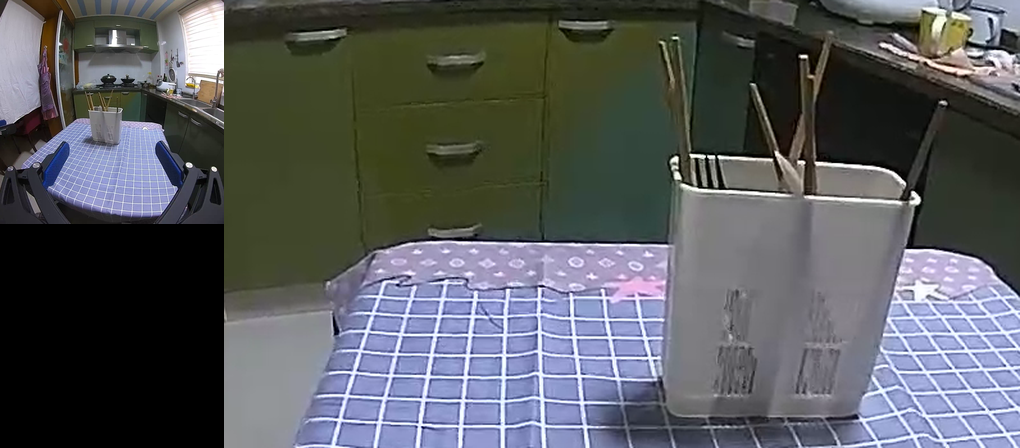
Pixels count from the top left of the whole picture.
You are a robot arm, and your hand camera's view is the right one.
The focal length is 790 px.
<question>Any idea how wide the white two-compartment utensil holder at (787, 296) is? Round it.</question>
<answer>About 14 cm.</answer>
